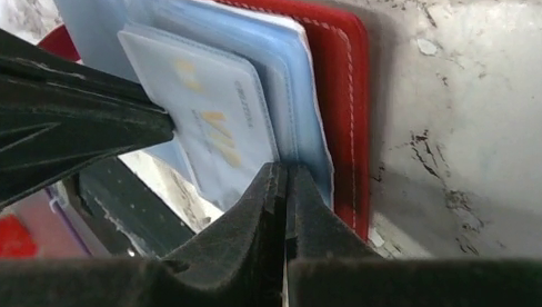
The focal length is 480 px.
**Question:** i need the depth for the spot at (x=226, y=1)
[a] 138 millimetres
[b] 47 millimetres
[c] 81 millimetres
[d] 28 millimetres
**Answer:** a

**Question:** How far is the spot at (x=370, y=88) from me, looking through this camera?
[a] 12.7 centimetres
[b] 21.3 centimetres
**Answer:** a

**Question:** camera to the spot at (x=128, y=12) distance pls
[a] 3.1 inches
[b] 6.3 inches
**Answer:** b

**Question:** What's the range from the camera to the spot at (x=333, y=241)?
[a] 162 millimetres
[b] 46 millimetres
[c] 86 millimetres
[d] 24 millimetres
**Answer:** c

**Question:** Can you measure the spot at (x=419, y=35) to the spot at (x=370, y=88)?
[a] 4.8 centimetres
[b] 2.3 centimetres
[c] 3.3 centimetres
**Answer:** b

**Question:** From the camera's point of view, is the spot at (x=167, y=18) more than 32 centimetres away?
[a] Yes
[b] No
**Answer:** b

